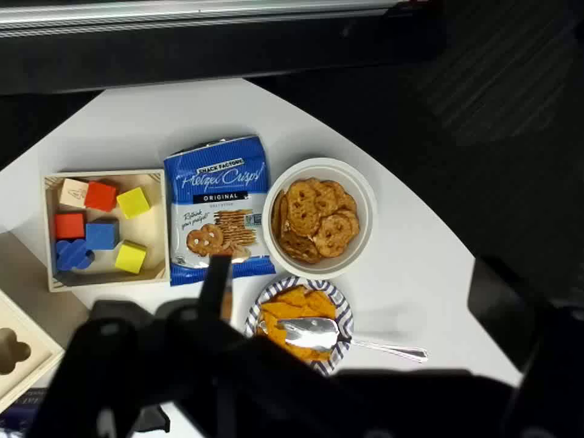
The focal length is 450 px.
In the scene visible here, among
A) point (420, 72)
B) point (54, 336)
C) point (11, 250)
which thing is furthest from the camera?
point (420, 72)

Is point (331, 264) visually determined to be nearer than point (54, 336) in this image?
No

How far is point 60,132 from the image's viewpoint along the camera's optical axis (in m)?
0.526

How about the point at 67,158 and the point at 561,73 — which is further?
the point at 561,73

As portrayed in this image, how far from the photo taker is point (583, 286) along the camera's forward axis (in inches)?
58.84

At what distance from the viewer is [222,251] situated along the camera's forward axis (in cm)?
55.9

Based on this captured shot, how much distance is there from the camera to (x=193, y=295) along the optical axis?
1.913 feet

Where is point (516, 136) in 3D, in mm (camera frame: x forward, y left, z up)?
(1386, -670, 248)

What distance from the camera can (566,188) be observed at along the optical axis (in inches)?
56.86

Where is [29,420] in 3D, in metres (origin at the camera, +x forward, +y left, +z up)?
(0.504, 0.307, -0.236)

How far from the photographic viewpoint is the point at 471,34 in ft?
4.337

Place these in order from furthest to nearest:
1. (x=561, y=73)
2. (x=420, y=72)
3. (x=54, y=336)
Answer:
1. (x=561, y=73)
2. (x=420, y=72)
3. (x=54, y=336)

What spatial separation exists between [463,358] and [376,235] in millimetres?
241

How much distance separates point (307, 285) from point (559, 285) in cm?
121.1

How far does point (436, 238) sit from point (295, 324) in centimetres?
24.0

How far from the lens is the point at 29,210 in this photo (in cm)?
52.3

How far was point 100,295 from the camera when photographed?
1.811ft

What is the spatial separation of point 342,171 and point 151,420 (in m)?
0.397

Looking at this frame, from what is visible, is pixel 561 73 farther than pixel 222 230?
Yes

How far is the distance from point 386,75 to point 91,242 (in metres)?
1.011

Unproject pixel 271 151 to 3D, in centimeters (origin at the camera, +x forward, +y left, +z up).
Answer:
(58.4, 2.8, 8.8)

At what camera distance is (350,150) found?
612 mm

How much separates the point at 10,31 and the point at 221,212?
0.308 meters
